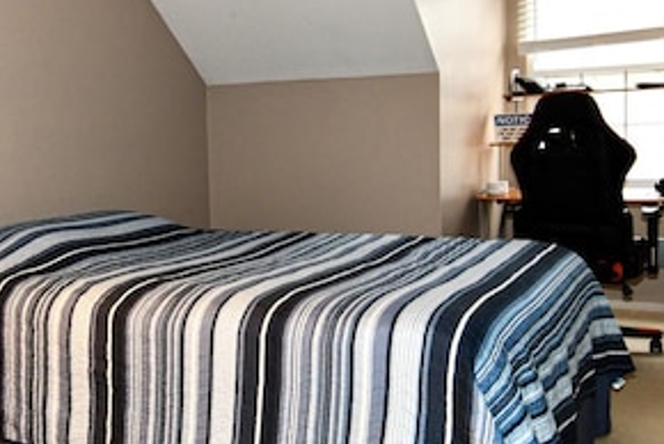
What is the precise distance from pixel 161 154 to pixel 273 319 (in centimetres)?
219

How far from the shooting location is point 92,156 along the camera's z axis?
11.7 feet

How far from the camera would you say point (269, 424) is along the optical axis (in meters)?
2.05

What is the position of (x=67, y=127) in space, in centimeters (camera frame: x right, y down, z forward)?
(-108, -39, 341)

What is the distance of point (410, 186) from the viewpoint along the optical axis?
4.29 metres

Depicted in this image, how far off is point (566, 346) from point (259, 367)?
0.97 metres

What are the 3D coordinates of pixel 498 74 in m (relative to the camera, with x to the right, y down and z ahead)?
(0.95, -0.87, 5.20)

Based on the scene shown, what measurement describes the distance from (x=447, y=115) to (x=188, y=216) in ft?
4.55

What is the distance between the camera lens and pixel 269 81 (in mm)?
4429

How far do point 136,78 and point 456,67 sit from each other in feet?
5.31

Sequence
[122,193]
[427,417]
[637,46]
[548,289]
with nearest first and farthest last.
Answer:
[427,417], [548,289], [122,193], [637,46]

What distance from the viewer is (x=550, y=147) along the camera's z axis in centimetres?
388

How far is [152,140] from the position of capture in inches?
158

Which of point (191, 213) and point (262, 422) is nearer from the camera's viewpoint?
point (262, 422)

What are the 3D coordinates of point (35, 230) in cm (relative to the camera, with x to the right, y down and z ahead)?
(-102, 3, 286)

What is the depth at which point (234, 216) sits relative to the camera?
4.56 metres

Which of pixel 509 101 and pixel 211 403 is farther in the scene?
pixel 509 101

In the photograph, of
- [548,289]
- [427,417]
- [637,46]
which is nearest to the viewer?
[427,417]

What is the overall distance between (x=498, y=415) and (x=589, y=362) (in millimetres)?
1084

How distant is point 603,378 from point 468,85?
204 cm

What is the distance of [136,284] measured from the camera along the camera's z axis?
2.38 meters

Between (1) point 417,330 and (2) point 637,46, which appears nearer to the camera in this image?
(1) point 417,330

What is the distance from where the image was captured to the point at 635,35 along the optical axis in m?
4.98
